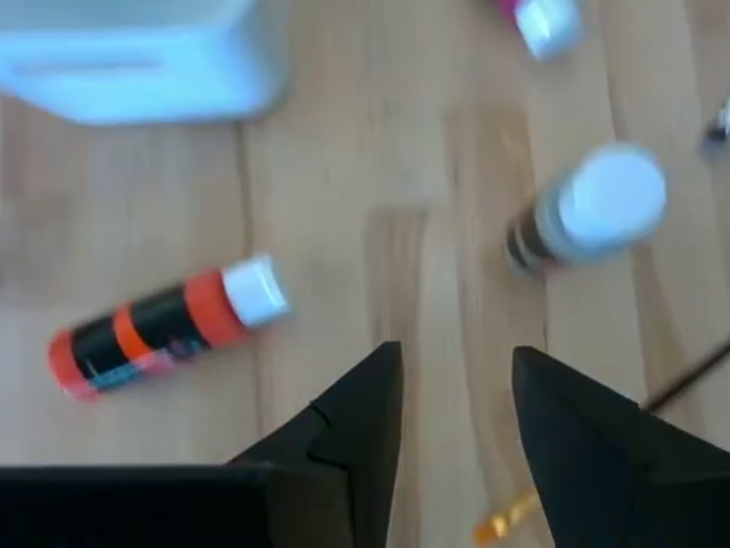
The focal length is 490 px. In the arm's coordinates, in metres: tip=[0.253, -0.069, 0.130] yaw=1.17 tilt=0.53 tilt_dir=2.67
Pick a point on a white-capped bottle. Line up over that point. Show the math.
White-capped bottle: pixel (590, 213)
Spot straight below the gripper: (425, 367)
Error right in the picture ≈ 0.043 m
Error up in the picture ≈ 0.044 m
Picture right, in the arm's axes = (cos(yaw), sin(yaw)) = (cos(1.17), sin(1.17)) = (0.390, 0.921)
Picture up, in the arm's axes = (-sin(yaw), cos(yaw)) = (-0.921, 0.390)
Move = error right × picture right + error up × picture up = 0.043 × (0.390, 0.921) + 0.044 × (-0.921, 0.390) = (-0.024, 0.057) m
Target = tip + move = (0.253, -0.069) + (-0.024, 0.057) = (0.229, -0.012) m
Distance to move = √((-0.024)² + 0.057²) = 0.062 m
Lined up before the move (within 0.02 m)? 0.062 ≥ 0.02, so no
